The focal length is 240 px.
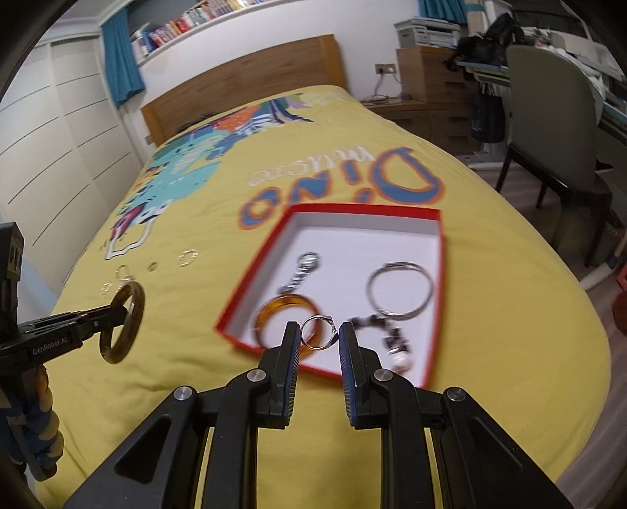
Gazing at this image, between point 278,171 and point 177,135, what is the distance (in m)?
1.356

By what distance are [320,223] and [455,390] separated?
29.2 centimetres

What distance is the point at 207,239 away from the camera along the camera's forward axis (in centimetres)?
38.6

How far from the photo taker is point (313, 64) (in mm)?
1229

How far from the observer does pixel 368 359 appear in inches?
3.52

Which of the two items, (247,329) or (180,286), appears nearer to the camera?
(247,329)

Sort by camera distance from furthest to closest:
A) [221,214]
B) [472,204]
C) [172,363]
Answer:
[221,214], [472,204], [172,363]

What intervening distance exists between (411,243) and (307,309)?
146 millimetres

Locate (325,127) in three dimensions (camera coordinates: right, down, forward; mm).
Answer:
(22, -486, 739)

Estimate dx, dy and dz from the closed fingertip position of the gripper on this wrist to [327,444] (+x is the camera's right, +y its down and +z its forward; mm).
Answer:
(5, 102, 23)

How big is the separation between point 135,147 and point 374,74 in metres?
2.051

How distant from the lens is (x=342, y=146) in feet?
1.815

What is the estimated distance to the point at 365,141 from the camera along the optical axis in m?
0.554

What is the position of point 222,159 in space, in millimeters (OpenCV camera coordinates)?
(-338, -378, 739)

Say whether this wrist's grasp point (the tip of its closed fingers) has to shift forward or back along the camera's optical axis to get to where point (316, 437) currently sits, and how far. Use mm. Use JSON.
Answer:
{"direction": "forward", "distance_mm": 29}

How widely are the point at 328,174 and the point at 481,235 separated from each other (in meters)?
0.292

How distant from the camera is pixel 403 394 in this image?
0.067 meters

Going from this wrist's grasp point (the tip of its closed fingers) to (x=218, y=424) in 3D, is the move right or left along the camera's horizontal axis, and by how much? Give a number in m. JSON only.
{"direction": "left", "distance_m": 0.029}

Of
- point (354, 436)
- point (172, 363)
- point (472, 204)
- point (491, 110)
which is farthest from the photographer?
point (491, 110)

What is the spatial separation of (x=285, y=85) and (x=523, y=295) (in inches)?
70.01

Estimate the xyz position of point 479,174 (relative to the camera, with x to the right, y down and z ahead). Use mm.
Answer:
(1048, -610, 1240)

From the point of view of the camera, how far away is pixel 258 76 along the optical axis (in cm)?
125.1

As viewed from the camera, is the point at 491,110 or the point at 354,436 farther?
the point at 491,110

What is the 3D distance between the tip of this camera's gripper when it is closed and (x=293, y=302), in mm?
135

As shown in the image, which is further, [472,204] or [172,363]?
[472,204]

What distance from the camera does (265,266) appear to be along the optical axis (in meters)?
0.290

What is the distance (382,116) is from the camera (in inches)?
50.62
